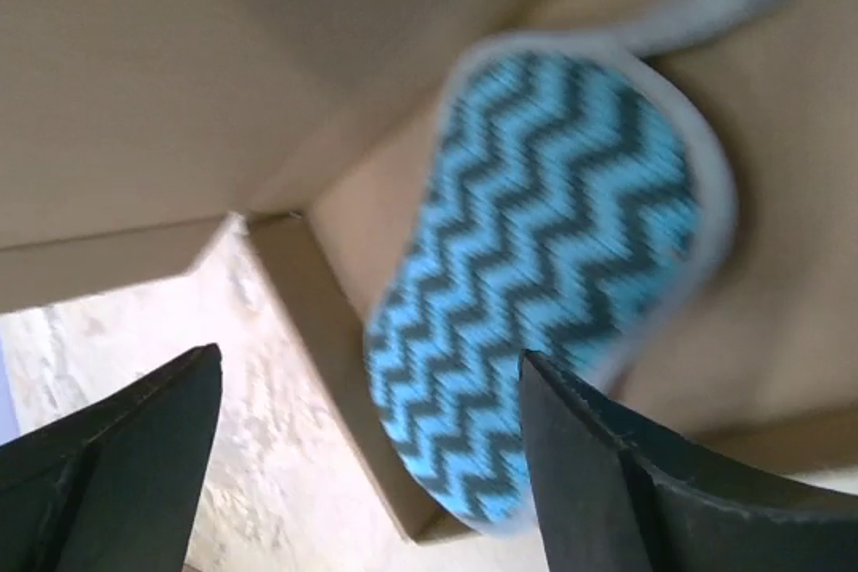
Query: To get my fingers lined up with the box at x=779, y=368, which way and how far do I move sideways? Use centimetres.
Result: right by 10.6 cm
